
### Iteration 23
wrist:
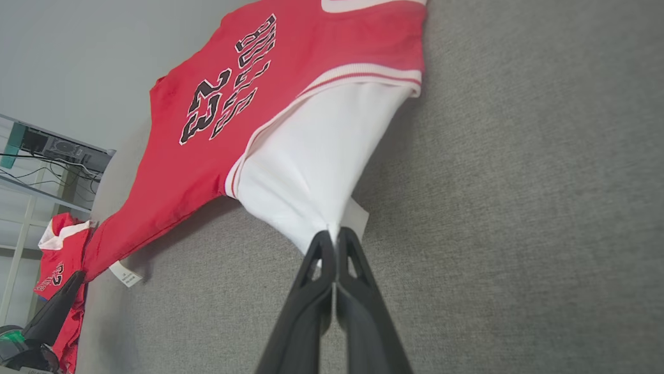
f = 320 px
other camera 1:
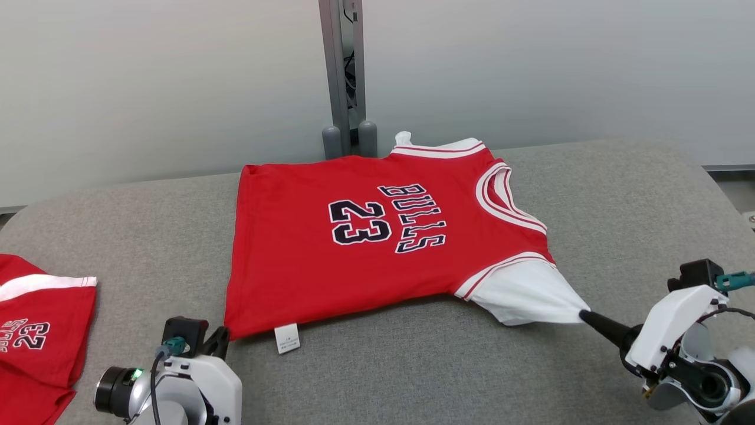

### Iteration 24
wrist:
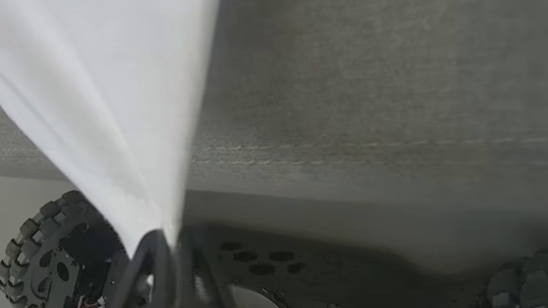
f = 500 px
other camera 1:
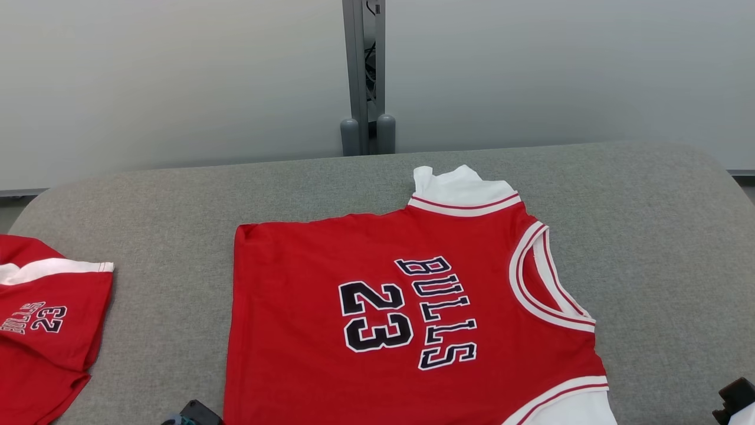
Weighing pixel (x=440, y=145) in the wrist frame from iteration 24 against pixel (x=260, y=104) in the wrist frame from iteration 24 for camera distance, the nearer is pixel (x=440, y=145) in the wrist frame from iteration 24.
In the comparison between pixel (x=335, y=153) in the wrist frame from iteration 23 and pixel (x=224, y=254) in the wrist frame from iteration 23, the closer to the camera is pixel (x=335, y=153) in the wrist frame from iteration 23.
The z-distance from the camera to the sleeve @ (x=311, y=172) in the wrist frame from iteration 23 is 142mm.
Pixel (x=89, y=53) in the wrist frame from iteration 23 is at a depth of 732mm.
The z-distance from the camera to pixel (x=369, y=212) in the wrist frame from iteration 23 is 175mm.
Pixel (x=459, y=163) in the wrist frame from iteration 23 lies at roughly 153mm from the camera.
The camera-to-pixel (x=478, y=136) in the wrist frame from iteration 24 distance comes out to 104mm.
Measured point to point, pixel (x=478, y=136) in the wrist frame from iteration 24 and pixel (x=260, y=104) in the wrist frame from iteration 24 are 50mm apart.
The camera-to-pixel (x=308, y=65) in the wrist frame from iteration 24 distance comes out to 120mm.
